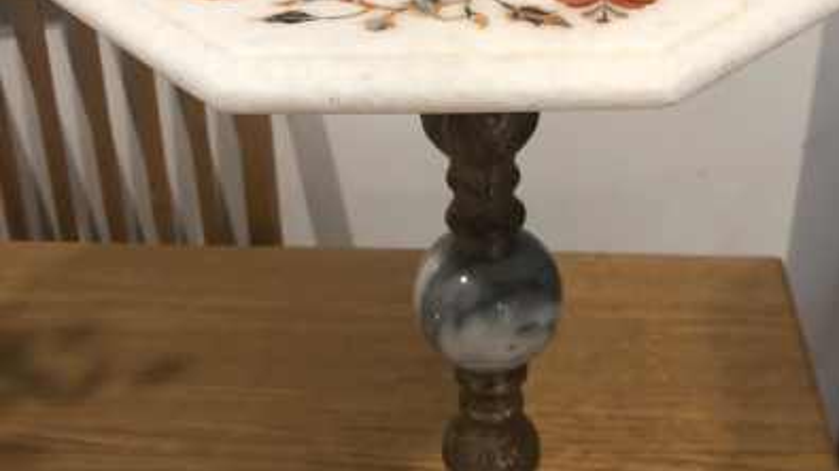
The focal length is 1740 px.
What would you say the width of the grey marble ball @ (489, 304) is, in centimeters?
7.9 cm

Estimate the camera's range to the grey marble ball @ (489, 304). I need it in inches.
37.3 in

